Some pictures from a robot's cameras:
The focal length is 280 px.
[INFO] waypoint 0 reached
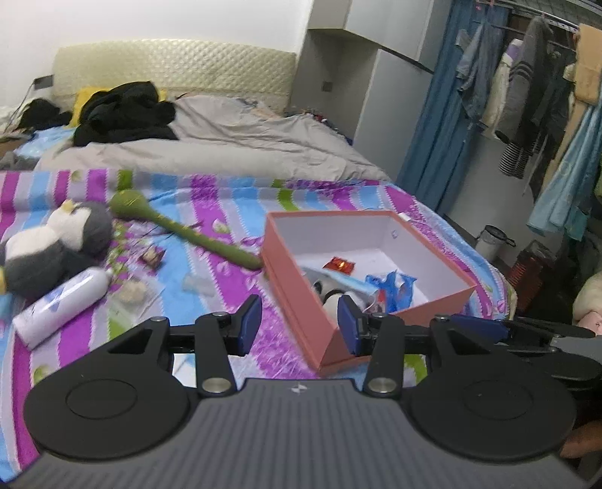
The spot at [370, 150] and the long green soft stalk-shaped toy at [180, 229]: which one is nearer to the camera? the long green soft stalk-shaped toy at [180, 229]
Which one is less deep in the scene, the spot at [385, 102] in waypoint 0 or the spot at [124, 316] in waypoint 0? the spot at [124, 316] in waypoint 0
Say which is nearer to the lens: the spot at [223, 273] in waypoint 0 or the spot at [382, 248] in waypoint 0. the spot at [223, 273] in waypoint 0
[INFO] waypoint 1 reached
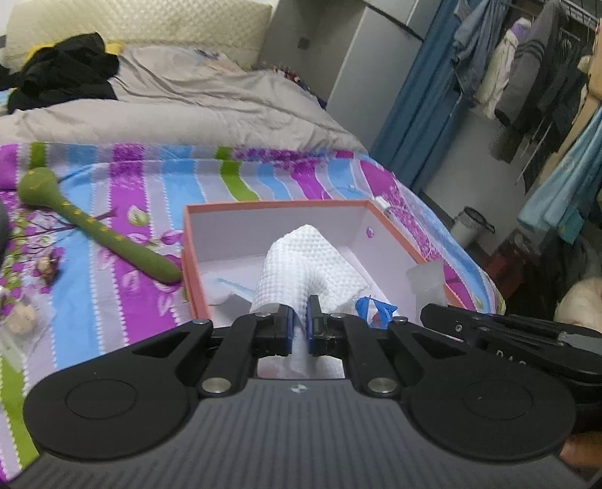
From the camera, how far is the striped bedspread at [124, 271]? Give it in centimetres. 36.5 centimeters
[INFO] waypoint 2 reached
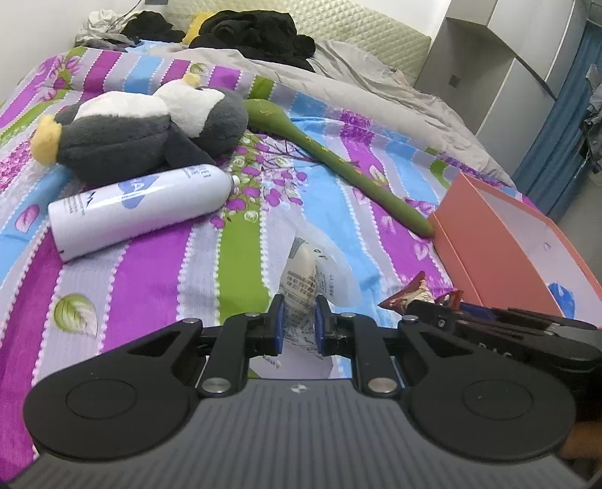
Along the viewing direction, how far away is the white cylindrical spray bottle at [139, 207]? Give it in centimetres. 23.7 centimeters
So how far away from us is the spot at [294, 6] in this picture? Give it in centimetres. 133.5 centimeters
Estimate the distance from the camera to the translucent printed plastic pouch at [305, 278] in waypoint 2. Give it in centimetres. 14.4 centimeters
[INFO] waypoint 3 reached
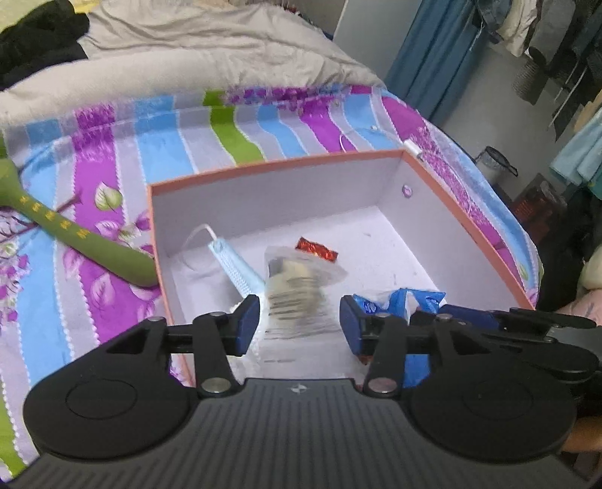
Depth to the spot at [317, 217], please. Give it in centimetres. 39.6 centimeters
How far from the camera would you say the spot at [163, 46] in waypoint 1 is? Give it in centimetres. 80.6 centimeters
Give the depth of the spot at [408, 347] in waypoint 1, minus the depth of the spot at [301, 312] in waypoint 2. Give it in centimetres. -7.1 centimeters
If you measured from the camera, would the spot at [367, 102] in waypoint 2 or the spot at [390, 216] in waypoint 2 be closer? the spot at [390, 216] in waypoint 2
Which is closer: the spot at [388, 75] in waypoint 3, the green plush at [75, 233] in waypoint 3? the green plush at [75, 233] in waypoint 3
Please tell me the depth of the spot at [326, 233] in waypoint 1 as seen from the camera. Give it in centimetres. 52.0 centimeters
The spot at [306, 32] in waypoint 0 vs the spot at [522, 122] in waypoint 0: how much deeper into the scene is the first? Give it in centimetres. 87.5 centimeters
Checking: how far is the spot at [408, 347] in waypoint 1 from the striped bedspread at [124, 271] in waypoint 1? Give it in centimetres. 41.5 centimeters
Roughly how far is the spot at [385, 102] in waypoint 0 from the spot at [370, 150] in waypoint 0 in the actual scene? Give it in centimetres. 43.1 centimeters
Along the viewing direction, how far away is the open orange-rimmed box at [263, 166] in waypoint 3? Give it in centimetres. 28.0 centimeters
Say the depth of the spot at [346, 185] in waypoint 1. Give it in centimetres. 77.5 centimeters
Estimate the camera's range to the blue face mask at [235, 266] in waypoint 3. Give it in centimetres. 24.6 centimeters
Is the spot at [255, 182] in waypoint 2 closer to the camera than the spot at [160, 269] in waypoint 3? no
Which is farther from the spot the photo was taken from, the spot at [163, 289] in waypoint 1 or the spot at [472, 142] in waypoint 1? the spot at [472, 142] in waypoint 1
